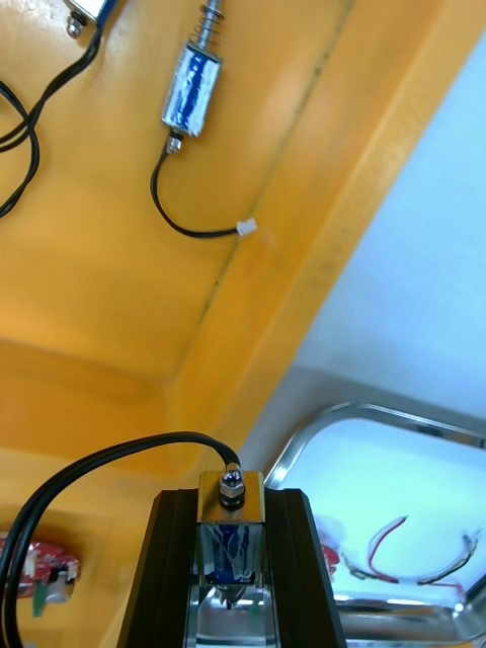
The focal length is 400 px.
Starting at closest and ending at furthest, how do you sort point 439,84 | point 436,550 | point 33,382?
point 439,84 < point 33,382 < point 436,550

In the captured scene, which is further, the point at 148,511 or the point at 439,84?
the point at 148,511

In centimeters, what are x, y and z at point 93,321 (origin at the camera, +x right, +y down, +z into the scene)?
(-7.2, 0.4, 20.6)

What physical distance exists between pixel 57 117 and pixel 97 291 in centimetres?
7.8

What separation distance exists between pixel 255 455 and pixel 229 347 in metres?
0.131

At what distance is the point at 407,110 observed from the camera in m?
0.120

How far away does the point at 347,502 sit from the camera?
1.018ft

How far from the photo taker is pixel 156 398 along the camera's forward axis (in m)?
0.216

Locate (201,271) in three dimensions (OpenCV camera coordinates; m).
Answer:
(-0.016, -0.022, 0.203)

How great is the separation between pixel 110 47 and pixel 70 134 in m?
0.037

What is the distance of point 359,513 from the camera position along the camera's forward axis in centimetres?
32.0

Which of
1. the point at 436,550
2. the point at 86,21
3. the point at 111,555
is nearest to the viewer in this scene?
the point at 86,21

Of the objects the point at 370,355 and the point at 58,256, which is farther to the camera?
the point at 370,355

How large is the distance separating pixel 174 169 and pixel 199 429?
11.6 centimetres

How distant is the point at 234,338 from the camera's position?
0.563 feet

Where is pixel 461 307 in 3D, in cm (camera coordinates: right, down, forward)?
(14.1, -0.4, 24.5)

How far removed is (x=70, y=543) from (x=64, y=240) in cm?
22.0

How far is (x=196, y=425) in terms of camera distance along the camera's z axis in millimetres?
180

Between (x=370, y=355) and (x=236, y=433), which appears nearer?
(x=236, y=433)

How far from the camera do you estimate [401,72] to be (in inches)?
4.63

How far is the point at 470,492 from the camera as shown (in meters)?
0.335

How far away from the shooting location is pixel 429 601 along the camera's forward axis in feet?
1.363

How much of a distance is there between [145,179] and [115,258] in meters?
0.040
